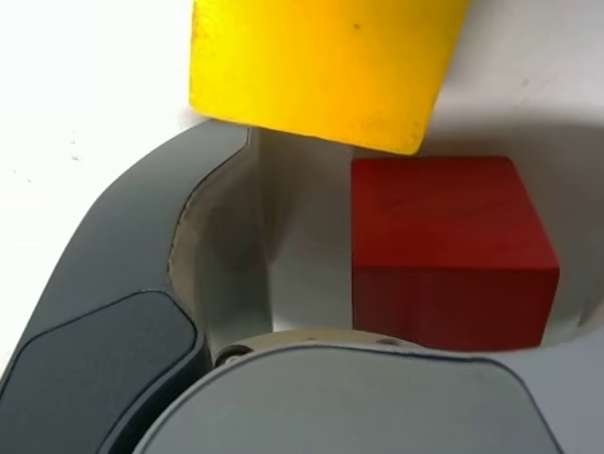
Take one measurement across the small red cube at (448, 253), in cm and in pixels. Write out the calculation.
Actual size: about 4.0 cm
Edges: (352, 253), (556, 253)
Apparent size = 556 - 352 = 204 px
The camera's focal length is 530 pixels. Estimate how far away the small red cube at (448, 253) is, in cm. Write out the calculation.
Distance = focal length * actual size / apparent size = 530 * 4.0 / 204 = 10.4 cm
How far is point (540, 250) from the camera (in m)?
0.103
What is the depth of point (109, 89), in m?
0.138
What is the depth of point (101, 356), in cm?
6.7
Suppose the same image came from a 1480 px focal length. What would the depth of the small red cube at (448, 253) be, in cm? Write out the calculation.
Distance = focal length * actual size / apparent size = 1480 * 4.0 / 204 = 29.0 cm
